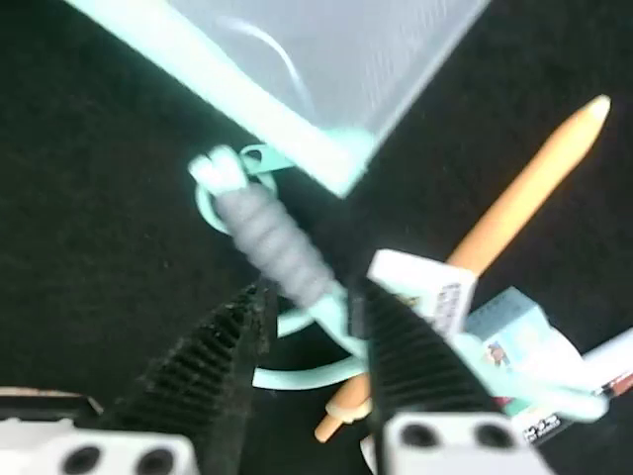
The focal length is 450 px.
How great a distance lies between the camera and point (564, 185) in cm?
14.9

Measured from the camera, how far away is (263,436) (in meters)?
0.16

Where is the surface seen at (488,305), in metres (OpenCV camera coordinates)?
(0.061, 0.026, 0.156)

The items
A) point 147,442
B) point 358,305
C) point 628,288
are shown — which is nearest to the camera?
point 147,442

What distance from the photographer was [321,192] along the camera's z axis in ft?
0.45

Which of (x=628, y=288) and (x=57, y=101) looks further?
(x=628, y=288)

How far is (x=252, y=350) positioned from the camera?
112mm

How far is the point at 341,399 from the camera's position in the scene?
152 millimetres

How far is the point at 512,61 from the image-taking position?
0.13 m

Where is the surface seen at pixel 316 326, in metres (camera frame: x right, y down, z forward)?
(0.002, 0.032, 0.148)

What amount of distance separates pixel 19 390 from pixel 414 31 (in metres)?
0.16

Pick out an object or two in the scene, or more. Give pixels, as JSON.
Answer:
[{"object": "pull cord", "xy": [277, 237]}]

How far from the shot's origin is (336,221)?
0.14 metres

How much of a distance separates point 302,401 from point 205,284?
0.06m

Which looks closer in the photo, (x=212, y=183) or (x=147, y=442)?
(x=147, y=442)

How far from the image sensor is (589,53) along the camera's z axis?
137 millimetres

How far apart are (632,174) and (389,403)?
0.13 metres

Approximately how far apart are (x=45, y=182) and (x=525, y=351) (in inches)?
6.03
